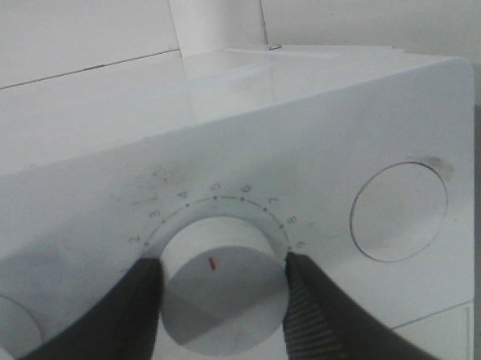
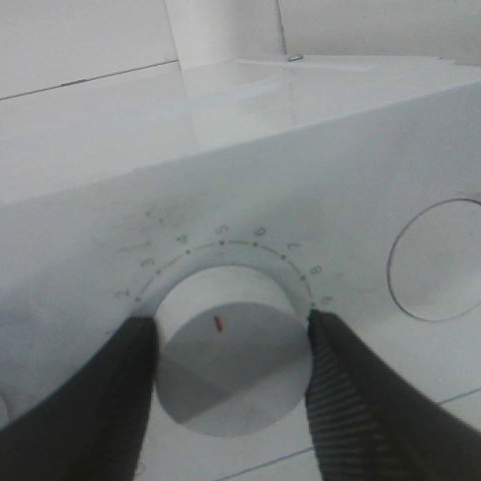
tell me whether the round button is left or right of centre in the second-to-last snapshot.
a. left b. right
b
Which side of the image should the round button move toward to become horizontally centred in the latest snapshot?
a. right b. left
b
